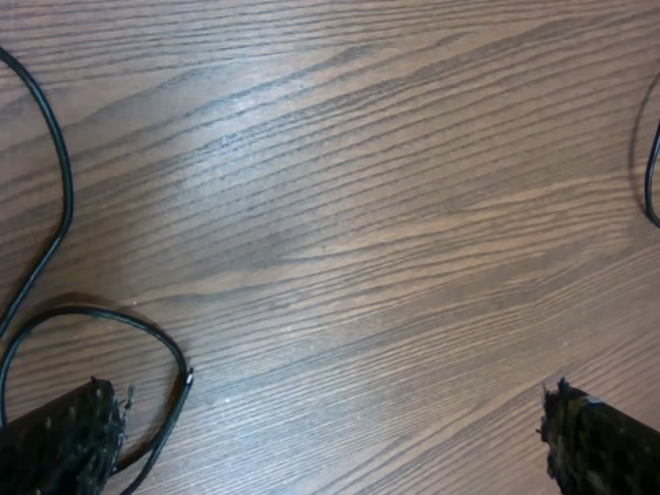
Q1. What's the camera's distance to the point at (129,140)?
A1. The point at (129,140) sits about 25.0 centimeters away.

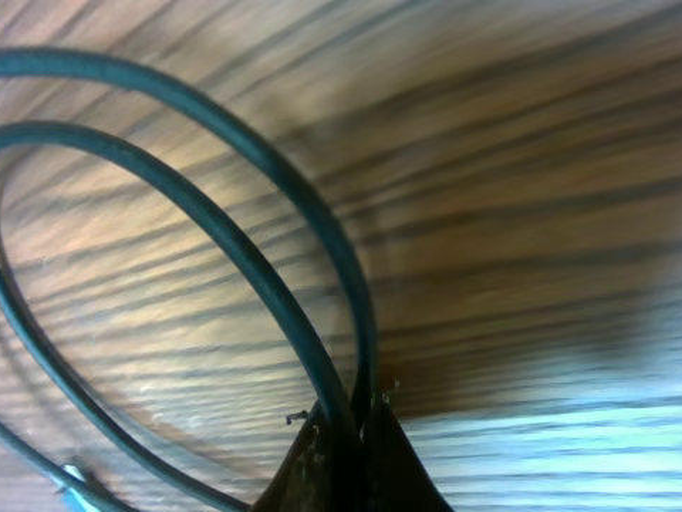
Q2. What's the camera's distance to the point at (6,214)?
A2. The point at (6,214) sits about 12.0 centimeters away.

